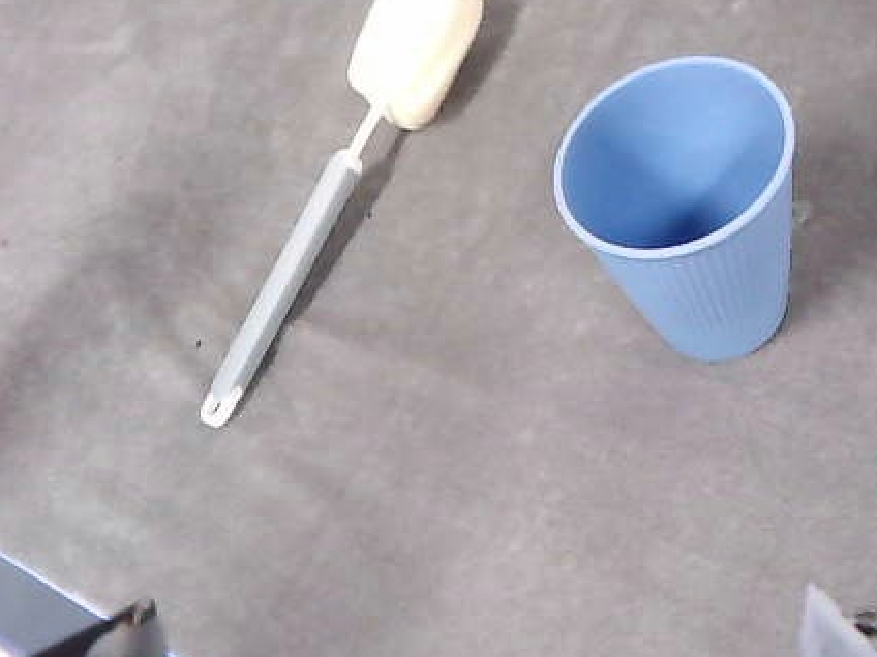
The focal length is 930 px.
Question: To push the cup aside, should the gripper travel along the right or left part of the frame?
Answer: Right

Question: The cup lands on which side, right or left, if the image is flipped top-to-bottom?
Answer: Right

